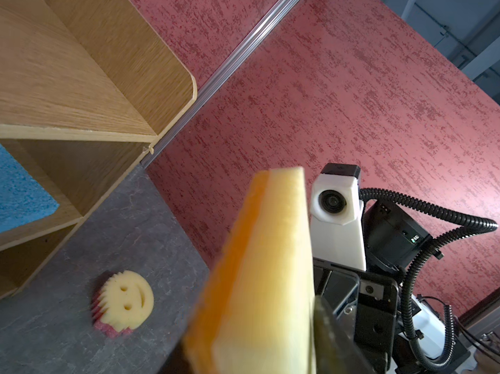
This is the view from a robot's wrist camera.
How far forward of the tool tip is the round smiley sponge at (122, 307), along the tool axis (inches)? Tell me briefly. Approx. 8.7 in.
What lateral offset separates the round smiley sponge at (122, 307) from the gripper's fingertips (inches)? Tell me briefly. For the round smiley sponge at (122, 307): 9.8 in to the left.
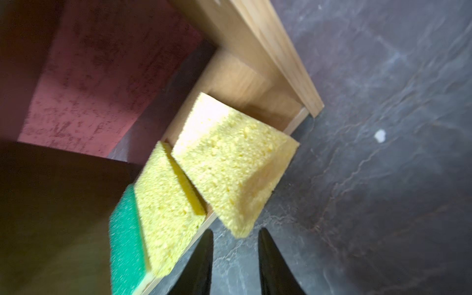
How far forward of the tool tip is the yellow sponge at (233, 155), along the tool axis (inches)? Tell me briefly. Approx. 2.0 in.
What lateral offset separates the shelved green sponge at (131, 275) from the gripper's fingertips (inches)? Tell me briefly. For the shelved green sponge at (131, 275): 4.1 in to the left.
